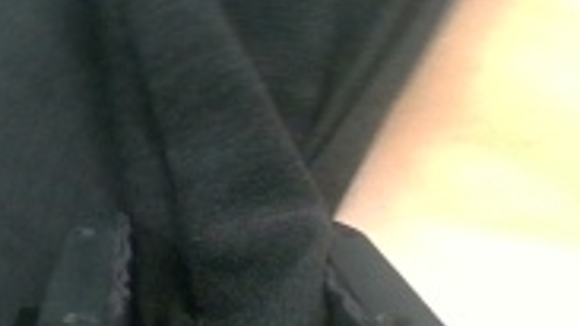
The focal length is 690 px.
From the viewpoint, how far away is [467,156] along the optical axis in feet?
0.430

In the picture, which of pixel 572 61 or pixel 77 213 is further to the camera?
pixel 572 61

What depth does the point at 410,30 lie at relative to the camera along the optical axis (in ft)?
0.398

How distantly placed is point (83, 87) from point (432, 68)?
5.9 cm

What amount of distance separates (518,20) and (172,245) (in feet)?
0.277

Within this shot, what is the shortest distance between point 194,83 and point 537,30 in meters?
0.072

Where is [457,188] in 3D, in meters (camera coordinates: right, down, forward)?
(0.028, 0.005, 0.128)

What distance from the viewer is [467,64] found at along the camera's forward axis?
0.138 m

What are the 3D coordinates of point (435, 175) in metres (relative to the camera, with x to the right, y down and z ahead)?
(0.025, 0.003, 0.129)

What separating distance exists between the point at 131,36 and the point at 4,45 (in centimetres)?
2.5

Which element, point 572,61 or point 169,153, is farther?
point 572,61

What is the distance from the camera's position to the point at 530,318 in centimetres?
12.0

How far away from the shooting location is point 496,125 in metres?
0.134

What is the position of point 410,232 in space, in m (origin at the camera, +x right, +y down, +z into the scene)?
(0.020, 0.012, 0.124)

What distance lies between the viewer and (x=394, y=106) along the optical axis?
0.117 meters

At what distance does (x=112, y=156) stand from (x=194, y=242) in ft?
0.071

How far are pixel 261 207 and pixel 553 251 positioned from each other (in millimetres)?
56

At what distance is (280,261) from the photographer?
9.1cm

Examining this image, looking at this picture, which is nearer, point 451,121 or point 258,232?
point 258,232

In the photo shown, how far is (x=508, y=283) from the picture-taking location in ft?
0.400

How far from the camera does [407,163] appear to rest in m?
0.125
